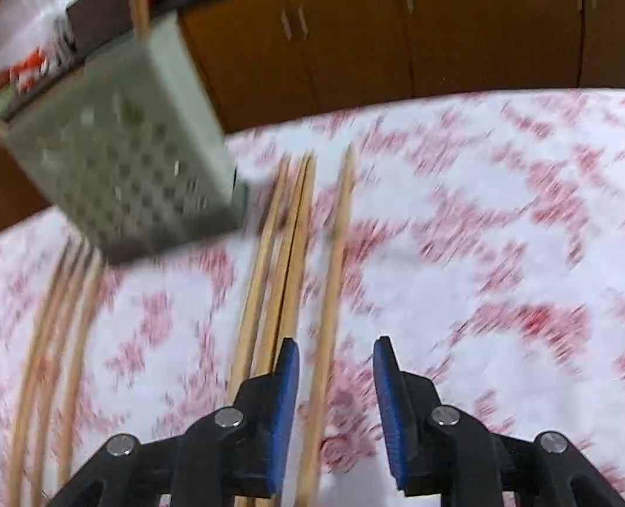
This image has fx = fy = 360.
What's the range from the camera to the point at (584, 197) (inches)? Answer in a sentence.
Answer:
The point at (584, 197) sits 7.4 inches from the camera.
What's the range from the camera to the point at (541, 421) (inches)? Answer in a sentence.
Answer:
The point at (541, 421) sits 4.7 inches from the camera.
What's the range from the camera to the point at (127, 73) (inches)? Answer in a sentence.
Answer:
The point at (127, 73) sits 6.0 inches from the camera.
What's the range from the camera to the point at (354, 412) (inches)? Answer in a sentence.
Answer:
The point at (354, 412) sits 5.8 inches from the camera.
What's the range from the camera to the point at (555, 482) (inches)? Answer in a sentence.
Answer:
The point at (555, 482) sits 1.9 inches from the camera.
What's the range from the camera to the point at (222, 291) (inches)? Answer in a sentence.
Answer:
The point at (222, 291) sits 8.5 inches from the camera.
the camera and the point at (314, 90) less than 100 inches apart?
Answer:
Yes
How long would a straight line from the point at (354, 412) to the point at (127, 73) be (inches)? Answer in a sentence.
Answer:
The direct distance between the point at (354, 412) and the point at (127, 73) works out to 7.9 inches.
